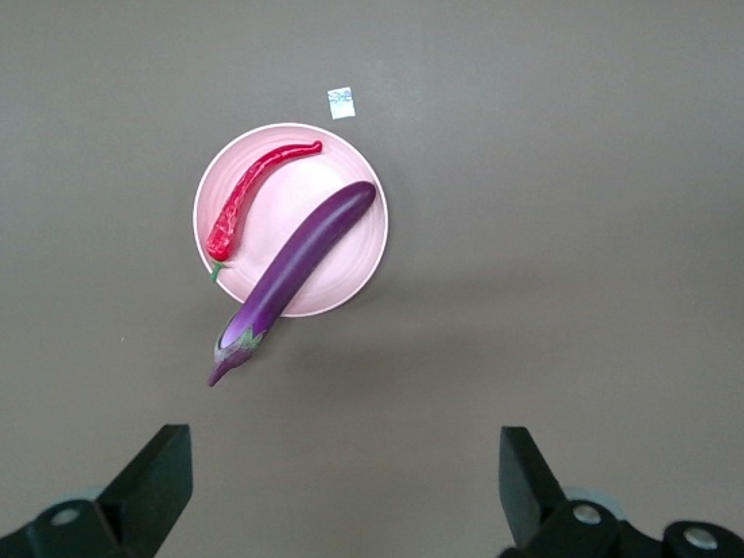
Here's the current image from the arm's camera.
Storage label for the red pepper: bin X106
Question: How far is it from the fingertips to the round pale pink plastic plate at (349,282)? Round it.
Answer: 38 centimeters

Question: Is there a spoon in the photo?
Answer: No, there isn't

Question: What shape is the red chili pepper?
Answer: Long, thin and curved

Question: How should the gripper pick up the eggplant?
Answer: Grip gently across its middle

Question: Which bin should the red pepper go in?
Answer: The red pepper should go in bin X106.

